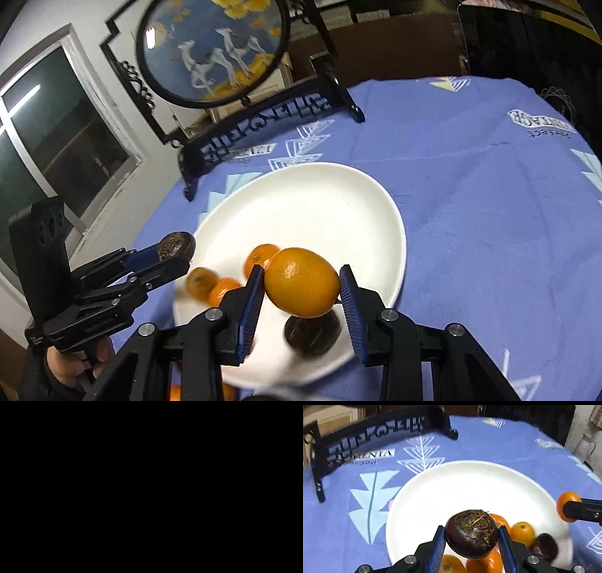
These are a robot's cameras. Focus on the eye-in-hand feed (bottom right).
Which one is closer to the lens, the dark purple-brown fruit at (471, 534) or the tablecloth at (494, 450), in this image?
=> The dark purple-brown fruit
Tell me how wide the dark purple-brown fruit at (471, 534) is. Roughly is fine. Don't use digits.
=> Four centimetres
